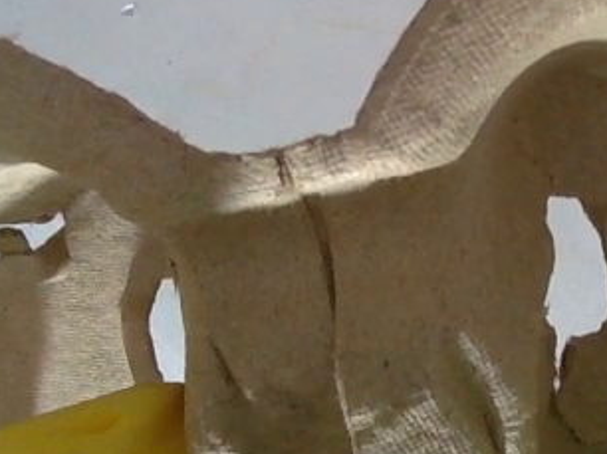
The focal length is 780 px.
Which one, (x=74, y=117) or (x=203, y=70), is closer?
(x=74, y=117)

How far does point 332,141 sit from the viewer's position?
69 mm

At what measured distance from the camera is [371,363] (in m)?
0.078

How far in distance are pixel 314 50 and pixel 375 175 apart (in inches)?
9.97

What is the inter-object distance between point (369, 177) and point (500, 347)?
0.023 metres

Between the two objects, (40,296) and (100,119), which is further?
(40,296)

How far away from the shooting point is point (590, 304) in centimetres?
30.2

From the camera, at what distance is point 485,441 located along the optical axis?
0.079 m

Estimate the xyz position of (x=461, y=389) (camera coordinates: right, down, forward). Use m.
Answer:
(0.016, 0.016, 0.078)

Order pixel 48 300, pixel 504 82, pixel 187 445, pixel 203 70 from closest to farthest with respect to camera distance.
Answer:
pixel 504 82 → pixel 187 445 → pixel 48 300 → pixel 203 70

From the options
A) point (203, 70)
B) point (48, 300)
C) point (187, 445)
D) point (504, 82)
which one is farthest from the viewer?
point (203, 70)

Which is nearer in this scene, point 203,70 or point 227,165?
point 227,165

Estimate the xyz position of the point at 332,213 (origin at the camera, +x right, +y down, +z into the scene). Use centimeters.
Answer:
(0.3, -0.1, 7.5)

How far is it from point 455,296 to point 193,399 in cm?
2.9

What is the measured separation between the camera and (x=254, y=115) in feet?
1.051

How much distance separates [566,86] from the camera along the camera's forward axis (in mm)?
93

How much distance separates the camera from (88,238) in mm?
112

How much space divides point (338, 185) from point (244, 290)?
0.015 meters

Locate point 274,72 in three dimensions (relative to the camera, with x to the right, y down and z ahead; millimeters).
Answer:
(-11, -63, 318)

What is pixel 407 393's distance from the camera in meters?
0.077

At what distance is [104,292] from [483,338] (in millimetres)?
59

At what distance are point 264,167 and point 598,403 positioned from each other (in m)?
0.063

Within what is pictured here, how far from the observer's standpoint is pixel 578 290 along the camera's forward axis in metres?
0.302
